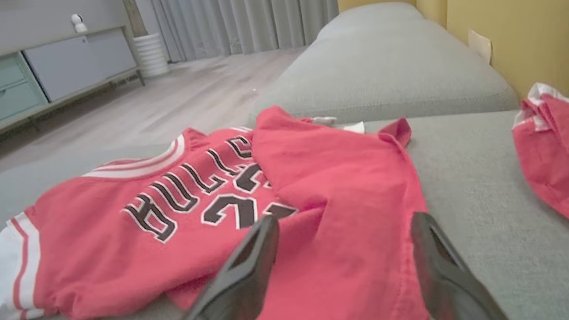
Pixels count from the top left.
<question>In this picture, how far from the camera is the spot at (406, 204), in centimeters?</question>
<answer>The spot at (406, 204) sits about 21.5 centimeters away.</answer>
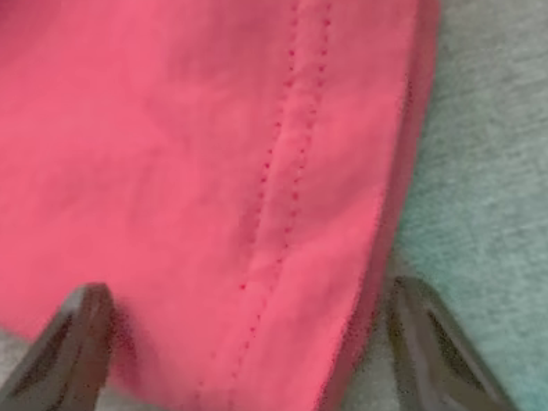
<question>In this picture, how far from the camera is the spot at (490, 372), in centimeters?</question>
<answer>The spot at (490, 372) sits about 8.3 centimeters away.</answer>
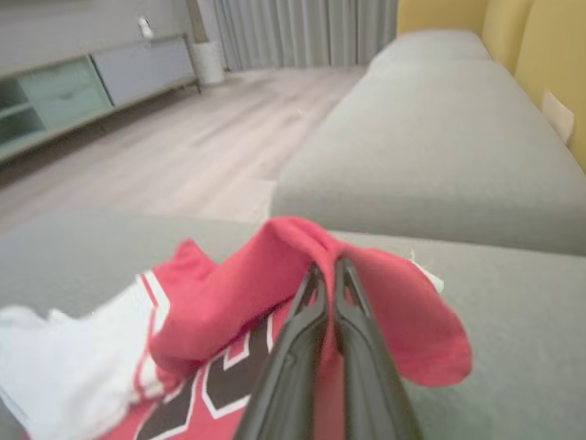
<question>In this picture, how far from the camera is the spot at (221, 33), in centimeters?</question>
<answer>The spot at (221, 33) sits about 370.5 centimeters away.</answer>
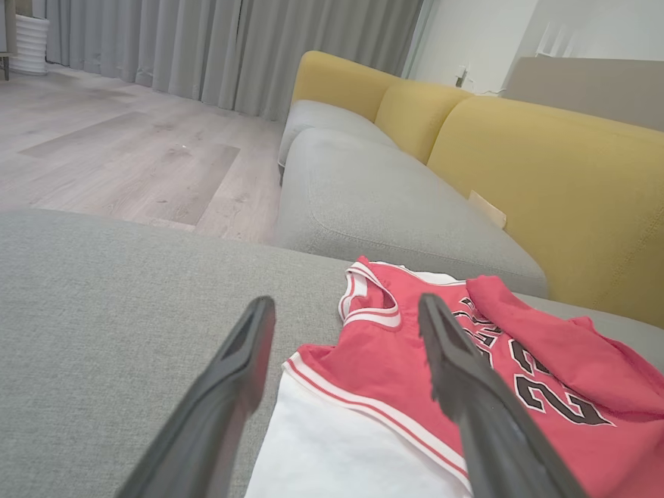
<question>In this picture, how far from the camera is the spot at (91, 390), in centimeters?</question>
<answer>The spot at (91, 390) sits about 21.4 centimeters away.</answer>
